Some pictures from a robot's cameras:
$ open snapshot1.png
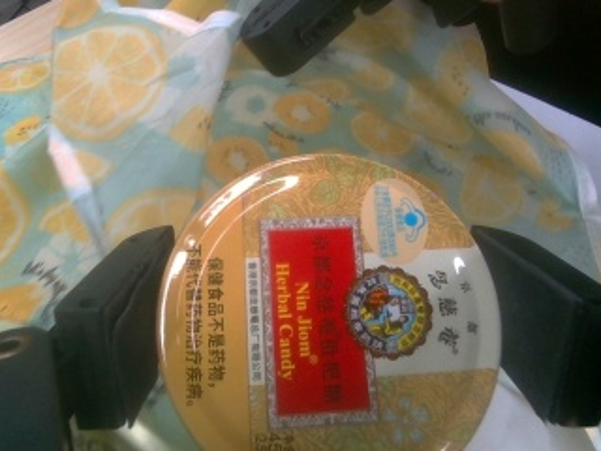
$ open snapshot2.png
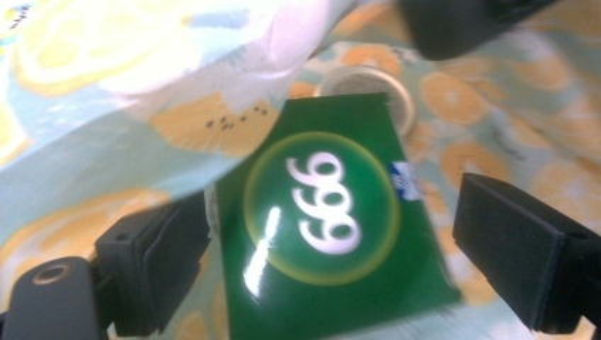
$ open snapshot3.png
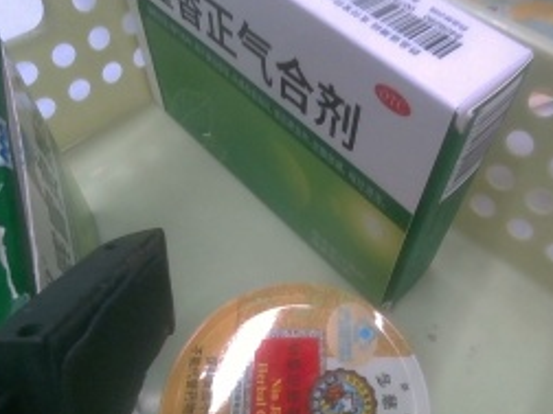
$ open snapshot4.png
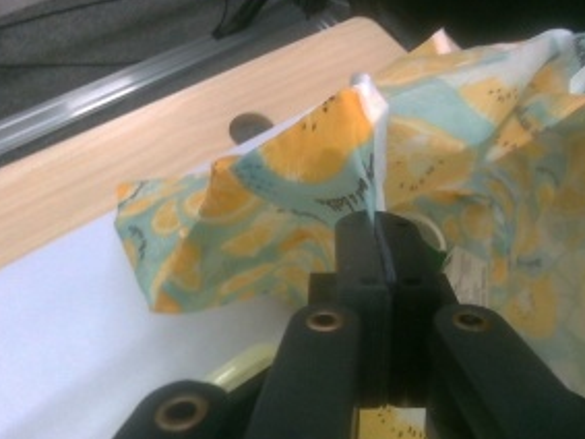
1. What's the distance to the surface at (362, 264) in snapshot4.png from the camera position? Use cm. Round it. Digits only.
9
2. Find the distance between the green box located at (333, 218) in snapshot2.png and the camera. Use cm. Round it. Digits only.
9
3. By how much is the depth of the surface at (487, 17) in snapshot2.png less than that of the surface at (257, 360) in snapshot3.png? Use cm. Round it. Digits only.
4
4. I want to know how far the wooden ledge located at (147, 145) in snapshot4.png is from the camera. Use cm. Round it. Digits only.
46
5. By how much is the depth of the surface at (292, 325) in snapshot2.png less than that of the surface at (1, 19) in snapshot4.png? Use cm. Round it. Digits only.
127
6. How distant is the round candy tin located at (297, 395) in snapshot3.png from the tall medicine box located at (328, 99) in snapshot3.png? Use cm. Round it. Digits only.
8
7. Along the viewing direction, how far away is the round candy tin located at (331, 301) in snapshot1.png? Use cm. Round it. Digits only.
7
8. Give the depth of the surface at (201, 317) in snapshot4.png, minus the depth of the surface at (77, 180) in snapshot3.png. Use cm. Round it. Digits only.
17
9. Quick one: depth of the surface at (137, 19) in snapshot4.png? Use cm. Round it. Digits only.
143
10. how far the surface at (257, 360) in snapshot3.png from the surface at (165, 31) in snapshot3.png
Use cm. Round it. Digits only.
12
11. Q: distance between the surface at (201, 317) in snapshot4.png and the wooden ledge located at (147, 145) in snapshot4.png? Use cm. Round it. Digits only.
19
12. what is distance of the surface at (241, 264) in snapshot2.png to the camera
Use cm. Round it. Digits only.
9
